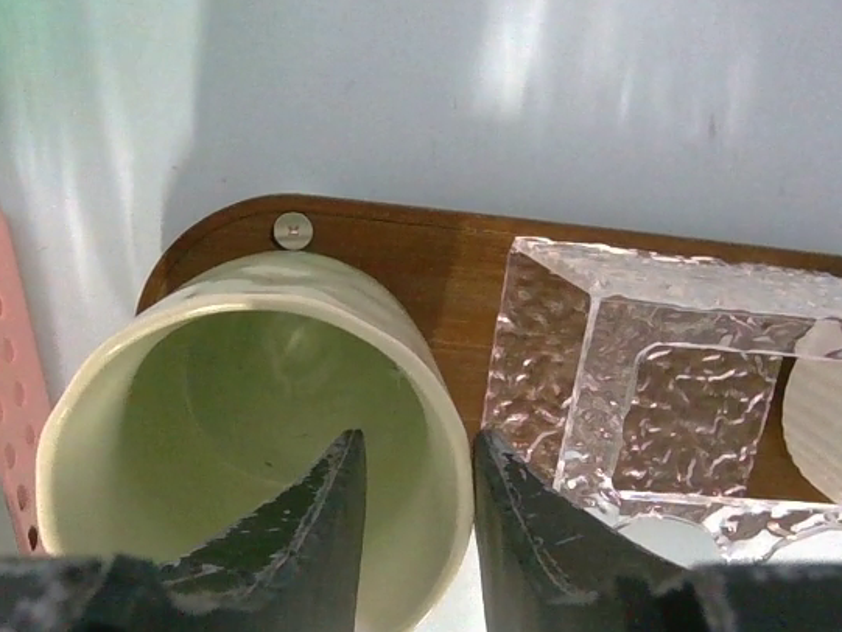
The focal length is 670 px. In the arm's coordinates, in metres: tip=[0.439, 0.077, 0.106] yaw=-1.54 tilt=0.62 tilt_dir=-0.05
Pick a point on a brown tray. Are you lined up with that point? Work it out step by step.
Brown tray: pixel (430, 251)
Where the gripper would land if it went straight down: (401, 337)
Offset right in the image ≈ 0.009 m
Offset up in the image ≈ 0.034 m
Image right, in the arm's axes = (cos(yaw), sin(yaw)) = (cos(-1.54), sin(-1.54)) = (0.031, -1.000)
Image up, in the arm's axes = (-sin(yaw), cos(yaw)) = (1.000, 0.031)
Move = offset right · image right + offset up · image up = 0.009 · (0.031, -1.000) + 0.034 · (1.000, 0.031) = (0.034, -0.008) m
New position = tip + move = (0.439, 0.077) + (0.034, -0.008) = (0.473, 0.069) m
Length of the move = √(0.034² + (-0.008)²) = 0.035 m
Lined up (within 0.02 m)? 0.035 ≥ 0.02, so no
